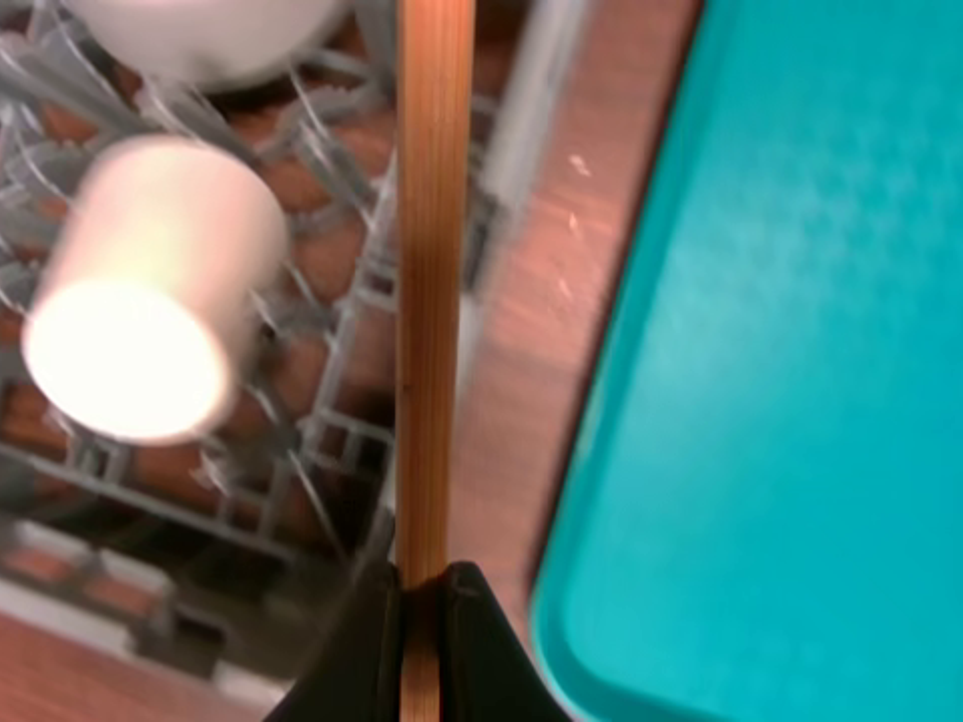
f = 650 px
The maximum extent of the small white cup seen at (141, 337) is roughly 3.7 inches.
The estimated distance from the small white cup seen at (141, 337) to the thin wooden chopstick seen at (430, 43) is 5.4 inches.
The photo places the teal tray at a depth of 11.0 inches.
